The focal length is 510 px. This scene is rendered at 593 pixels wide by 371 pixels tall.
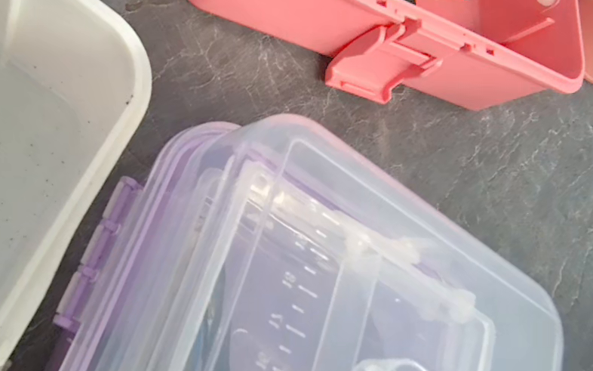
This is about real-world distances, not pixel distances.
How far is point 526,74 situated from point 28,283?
0.290 meters

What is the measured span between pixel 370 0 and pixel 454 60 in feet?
0.251

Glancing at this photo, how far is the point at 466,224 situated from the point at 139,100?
271 mm

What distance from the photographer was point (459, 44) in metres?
0.283

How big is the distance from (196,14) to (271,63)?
0.052m

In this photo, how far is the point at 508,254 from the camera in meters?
0.397

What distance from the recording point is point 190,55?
0.879ft

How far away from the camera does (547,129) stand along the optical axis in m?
0.454

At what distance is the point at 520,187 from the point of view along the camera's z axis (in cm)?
42.0

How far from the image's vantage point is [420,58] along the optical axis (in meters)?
0.298

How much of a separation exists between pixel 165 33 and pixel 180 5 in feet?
0.064

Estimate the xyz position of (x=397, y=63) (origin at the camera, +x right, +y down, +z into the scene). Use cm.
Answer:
(5.7, -6.8, 30.9)

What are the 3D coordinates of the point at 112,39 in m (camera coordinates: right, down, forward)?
(-0.066, -0.049, 0.171)

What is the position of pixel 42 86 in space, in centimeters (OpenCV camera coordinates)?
(-11.5, -4.2, 21.4)

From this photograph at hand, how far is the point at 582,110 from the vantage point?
491mm

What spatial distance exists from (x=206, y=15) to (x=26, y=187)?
0.437 feet

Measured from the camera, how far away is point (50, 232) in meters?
0.147

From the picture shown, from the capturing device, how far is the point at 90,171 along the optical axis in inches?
6.20
